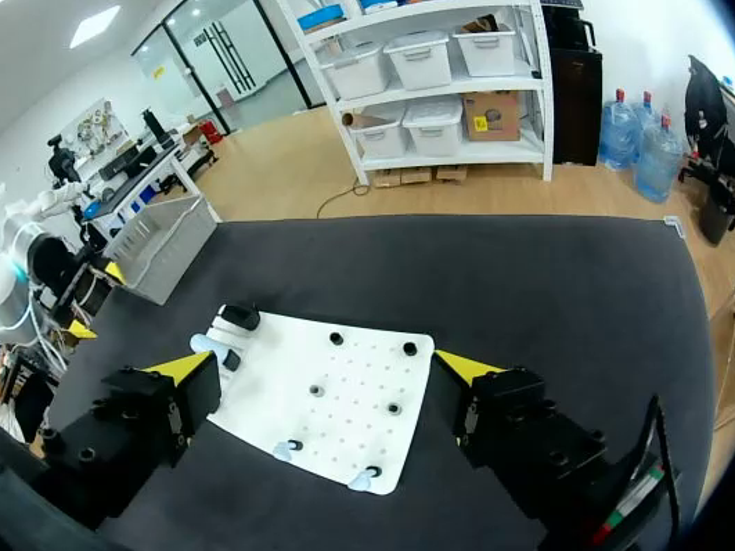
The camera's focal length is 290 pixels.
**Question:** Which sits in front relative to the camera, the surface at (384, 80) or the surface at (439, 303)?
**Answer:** the surface at (439, 303)

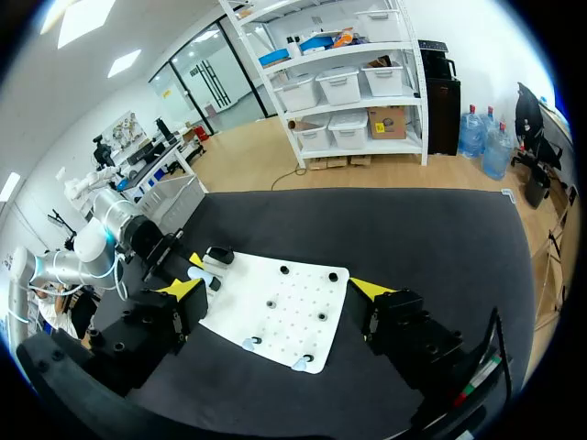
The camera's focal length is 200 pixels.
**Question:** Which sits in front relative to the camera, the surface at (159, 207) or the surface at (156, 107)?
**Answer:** the surface at (159, 207)

